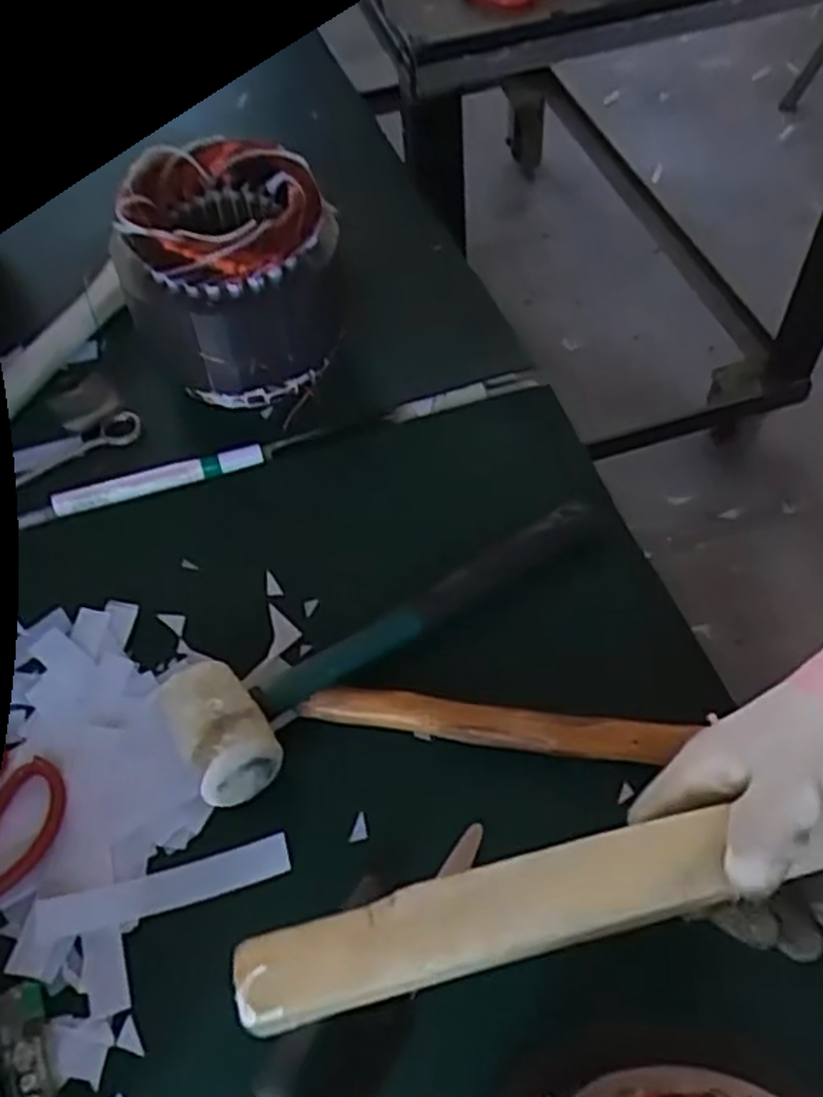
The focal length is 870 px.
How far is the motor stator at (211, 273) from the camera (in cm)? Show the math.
Edges: (225, 137), (225, 409)
Actual size: about 18.6 cm
Size in the image = 409 - 137 = 272 px
Depth = focal length * actual size / size in the image = 870 * 18.6 / 272 = 59.5 cm
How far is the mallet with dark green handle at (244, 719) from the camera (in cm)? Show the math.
Edges: (169, 728), (592, 535)
Actual size: about 26.9 cm
Size in the image = sqrt((592 - 169)^2 + (728 - 535)^2) = 465 px
Depth = focal length * actual size / size in the image = 870 * 26.9 / 465 = 50.3 cm
